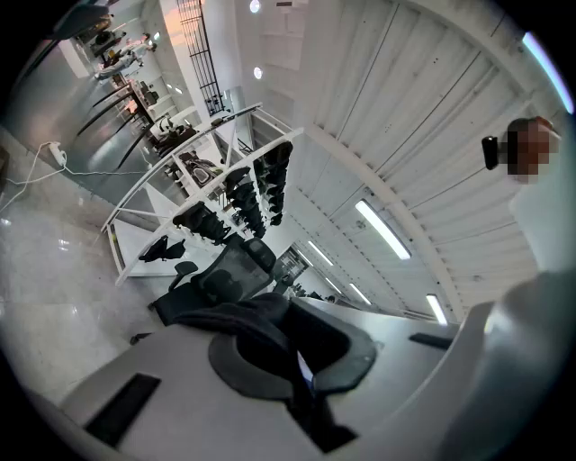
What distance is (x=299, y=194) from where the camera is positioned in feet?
12.648

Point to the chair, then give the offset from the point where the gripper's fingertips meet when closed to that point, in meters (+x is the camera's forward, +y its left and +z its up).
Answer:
(226, 275), offset (0.981, 0.537, -0.335)

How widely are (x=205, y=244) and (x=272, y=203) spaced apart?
3.599 ft

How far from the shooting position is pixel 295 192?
156.10 inches

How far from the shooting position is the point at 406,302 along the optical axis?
304.5 cm

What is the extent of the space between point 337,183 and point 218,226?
224.6 centimetres

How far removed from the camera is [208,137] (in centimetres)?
434.3

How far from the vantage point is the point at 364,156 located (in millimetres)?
1650

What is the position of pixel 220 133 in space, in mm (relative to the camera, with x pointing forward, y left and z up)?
(1020, 619, 892)

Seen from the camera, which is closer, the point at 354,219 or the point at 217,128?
the point at 217,128

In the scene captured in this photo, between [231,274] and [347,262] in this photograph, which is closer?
[231,274]

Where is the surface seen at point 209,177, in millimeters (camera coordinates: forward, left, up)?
(980, 637, 430)

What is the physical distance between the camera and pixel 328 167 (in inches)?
92.95

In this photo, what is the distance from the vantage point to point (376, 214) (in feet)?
5.841

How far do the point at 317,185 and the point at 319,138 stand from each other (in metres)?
1.256

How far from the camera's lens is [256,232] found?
7.694 ft

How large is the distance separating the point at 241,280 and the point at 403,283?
383.1cm

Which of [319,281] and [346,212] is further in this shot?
[319,281]
